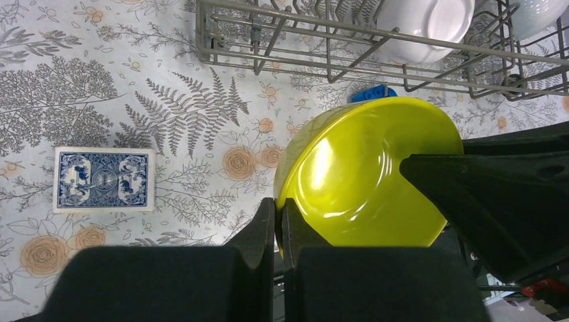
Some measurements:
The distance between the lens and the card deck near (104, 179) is 0.287 metres.
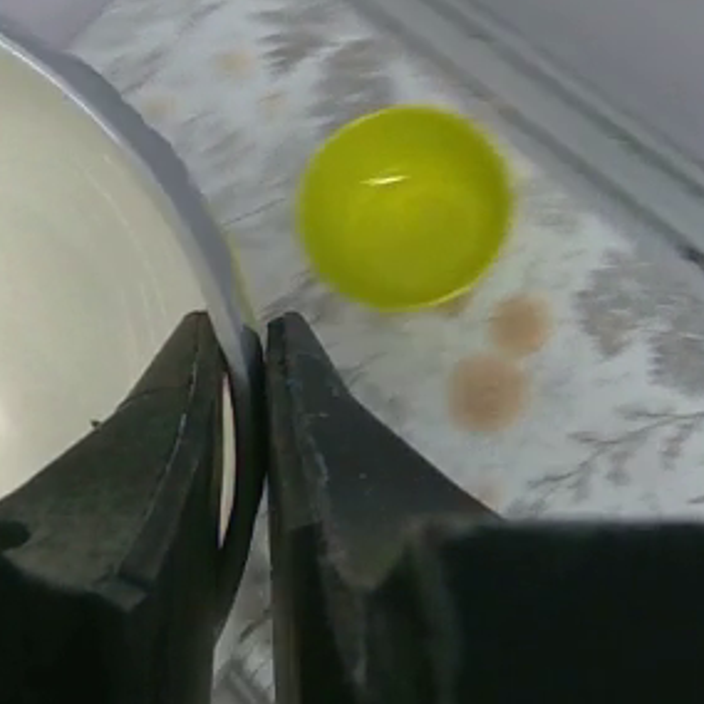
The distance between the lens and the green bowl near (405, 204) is 0.599 metres.
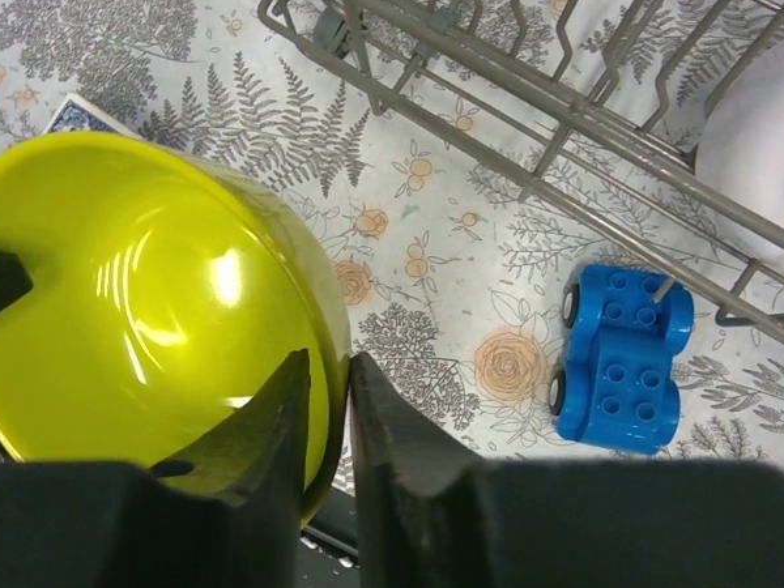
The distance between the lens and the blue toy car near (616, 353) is 0.281 metres.
